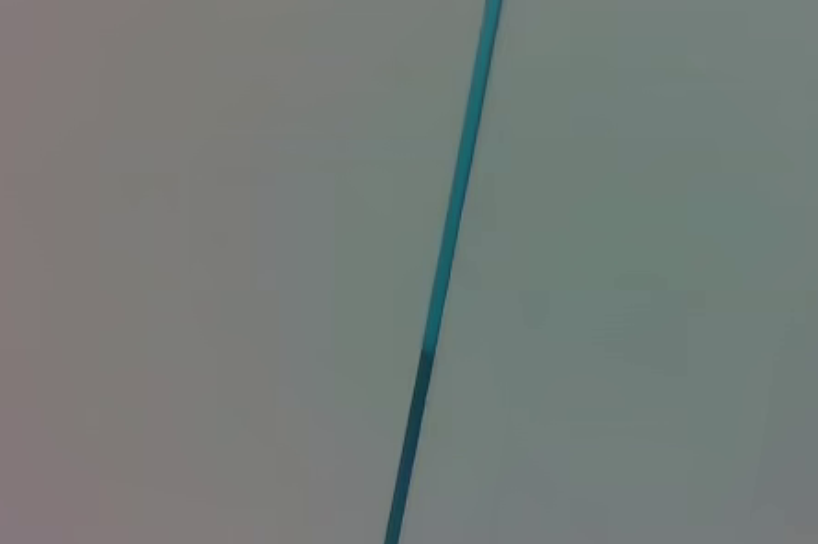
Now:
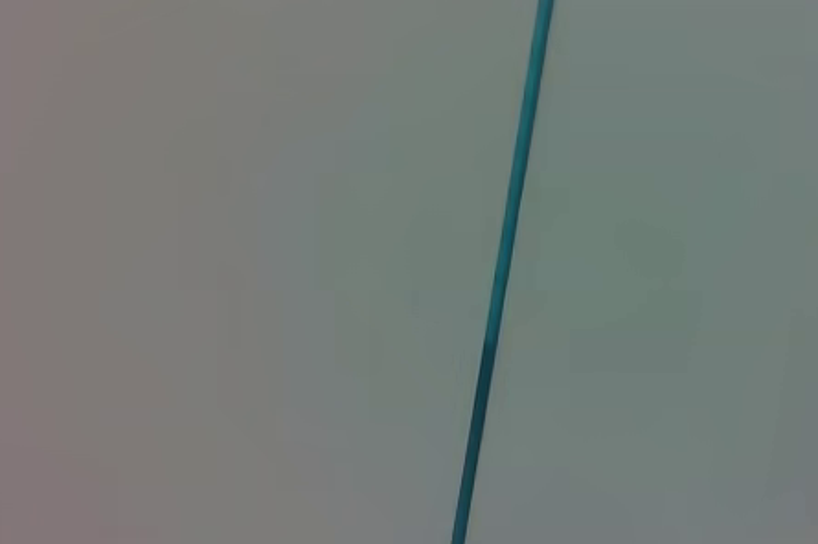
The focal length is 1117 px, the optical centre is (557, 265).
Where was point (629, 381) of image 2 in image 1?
[571, 394]
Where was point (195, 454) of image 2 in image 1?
[120, 459]
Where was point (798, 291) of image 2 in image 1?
[747, 307]
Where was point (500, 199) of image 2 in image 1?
[444, 203]
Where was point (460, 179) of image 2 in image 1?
[403, 181]
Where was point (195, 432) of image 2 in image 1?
[121, 436]
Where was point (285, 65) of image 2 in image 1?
[226, 58]
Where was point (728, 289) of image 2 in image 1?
[675, 303]
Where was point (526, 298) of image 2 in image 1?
[468, 306]
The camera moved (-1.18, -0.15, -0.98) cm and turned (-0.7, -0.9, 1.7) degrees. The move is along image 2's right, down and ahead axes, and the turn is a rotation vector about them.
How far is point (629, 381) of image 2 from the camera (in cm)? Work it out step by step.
Same point in image 1: (571, 394)
Lens distortion: small
Without the rotation = (571, 394) rotated by (0.7, 0.9, -1.7) degrees = (592, 380)
Parallax in x = 592 − 629 = -37 px
Pixels from centre = 592 − 557 = 35 px
Depth = (focal length × move right − pixels from centre × move ahead) / parallax = (1117 × (-1.18) − 35 × (-0.98)) / (-37) = (-1318.06 − (-34.3)) / (-37) = -1283.76 / (-37) = 34.7 cm
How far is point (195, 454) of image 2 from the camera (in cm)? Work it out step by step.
Same point in image 1: (120, 459)
Lens distortion: small
Without the rotation = (120, 459) rotated by (0.7, 0.9, -1.7) degrees = (147, 456)
Parallax in x = 147 − 195 = -48 px
Pixels from centre = 147 − 557 = -410 px
Depth = (focal length × move right − pixels from centre × move ahead) / parallax = (1117 × (-1.18) − (-410) × (-0.98)) / (-48) = (-1318.06 − 401.8) / (-48) = -1719.86 / (-48) = 35.8 cm
